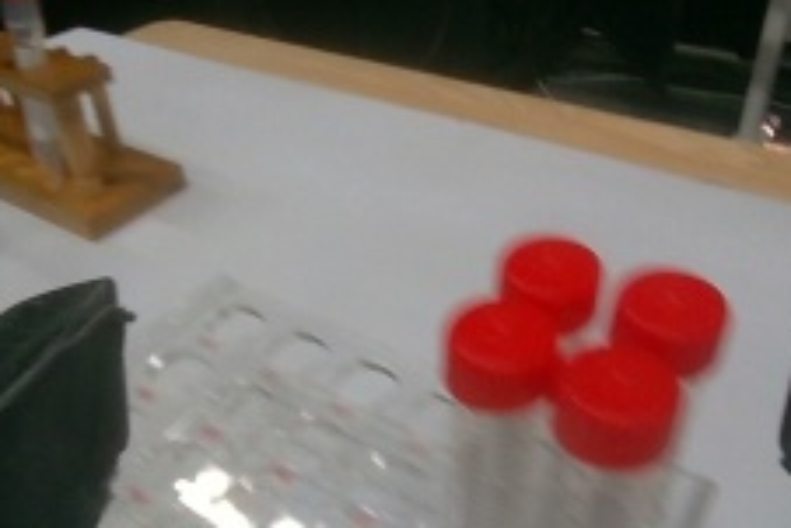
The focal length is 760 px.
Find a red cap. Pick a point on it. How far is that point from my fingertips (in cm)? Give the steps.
Where the fingertips would meet: pixel (436, 319), depth ≈ 11.2 cm
Red cap: pixel (617, 382), depth ≈ 12.2 cm
Forward = object depth - fingertip depth = 12.2 - 11.2 = 1.0 cm
Right of the fingertips ≈ 3.0 cm
Down from the fingertips ≈ 1.1 cm
Distance = √(forward² + right² + down²) = √(1.0² + 3.0² + 1.1²) = 3.3 cm
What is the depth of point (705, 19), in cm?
206.9
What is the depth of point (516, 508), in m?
0.15
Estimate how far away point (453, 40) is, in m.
1.62
